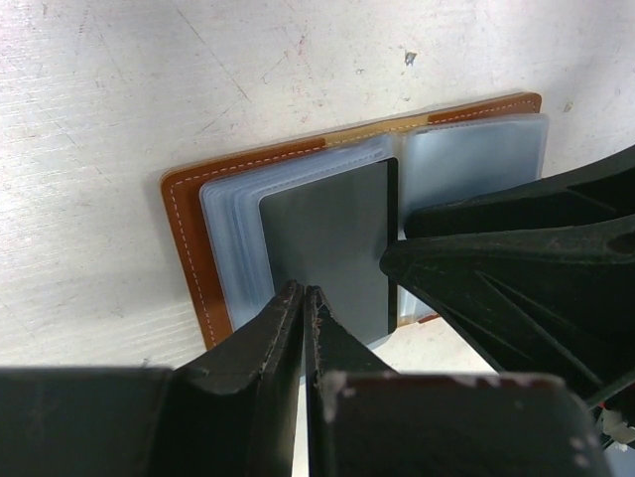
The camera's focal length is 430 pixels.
- camera to the dark credit card at (332, 238) distance pls
Answer in millimeters.
- roughly 160 mm
- Guess how far the point at (507, 39) is from the lens. Answer in millimeters.
- roughly 169 mm
- How much distance lies between the point at (110, 54) and the dark credit card at (332, 238), point to point, in millimeters?
- roughly 91 mm
- Estimate depth: the point at (37, 282). Answer in millimeters.
- roughly 137 mm
- I'm trying to figure out if the point at (110, 54) or the point at (480, 323) is closer to the camera. Which?
- the point at (110, 54)
- In this picture, how far from the camera is the point at (356, 223), in millimeters?
- roughly 162 mm
